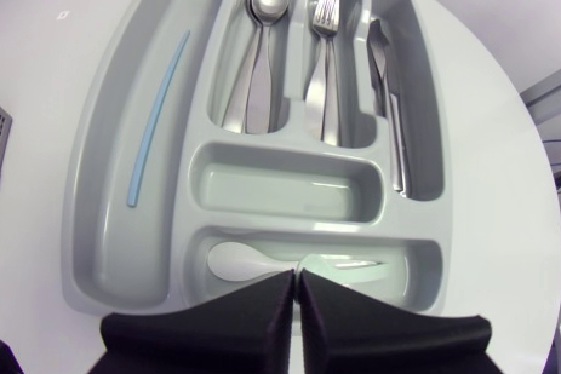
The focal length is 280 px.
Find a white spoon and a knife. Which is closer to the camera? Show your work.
White spoon: pixel (241, 257), depth ≈ 18.7 cm
Knife: pixel (390, 110), depth ≈ 24.8 cm
Comparison: 18.7 < 24.8
Answer: white spoon
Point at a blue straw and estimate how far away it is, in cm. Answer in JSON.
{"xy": [154, 118], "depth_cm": 19.5}
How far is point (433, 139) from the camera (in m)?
0.214
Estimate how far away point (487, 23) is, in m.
0.420
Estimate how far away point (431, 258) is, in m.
0.204
